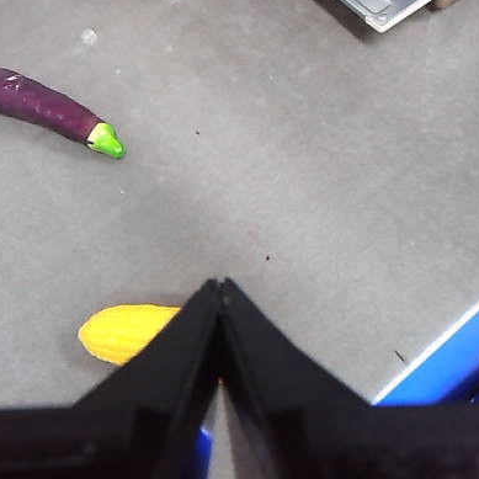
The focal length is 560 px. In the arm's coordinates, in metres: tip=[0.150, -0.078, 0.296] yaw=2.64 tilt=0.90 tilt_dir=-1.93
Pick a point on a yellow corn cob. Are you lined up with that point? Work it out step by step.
Yellow corn cob: at (124, 333)
Spot straight below the gripper: (301, 448)
Offset right in the image ≈ -0.113 m
Offset up in the image ≈ 0.071 m
Image right, in the arm's axes = (cos(yaw), sin(yaw)) = (cos(2.64), sin(2.64)) = (-0.877, 0.481)
Image up, in the arm's axes = (-sin(yaw), cos(yaw)) = (-0.481, -0.877)
Move = offset right × image right + offset up × image up = -0.113 × (-0.877, 0.481) + 0.071 × (-0.481, -0.877) = (0.065, -0.117) m
Target = tip + move = (0.150, -0.078) + (0.065, -0.117) = (0.215, -0.195) m
Length of the move = √(0.065² + (-0.117)²) = 0.134 m
Lined up (within 0.02 m)? 0.134 ≥ 0.02, so no
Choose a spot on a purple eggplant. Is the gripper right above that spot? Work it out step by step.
Purple eggplant: at (43, 108)
Spot straight below the gripper: (301, 448)
Offset right in the image ≈ -0.201 m
Offset up in the image ≈ 0.274 m
Image right, in the arm's axes = (cos(yaw), sin(yaw)) = (cos(2.64), sin(2.64)) = (-0.877, 0.481)
Image up, in the arm's axes = (-sin(yaw), cos(yaw)) = (-0.481, -0.877)
Move = offset right × image right + offset up × image up = -0.201 × (-0.877, 0.481) + 0.274 × (-0.481, -0.877) = (0.044, -0.337) m
Target = tip + move = (0.150, -0.078) + (0.044, -0.337) = (0.194, -0.415) m
Length of the move = √(0.044² + (-0.337)²) = 0.340 m
Lined up (within 0.02 m)? 0.340 ≥ 0.02, so no
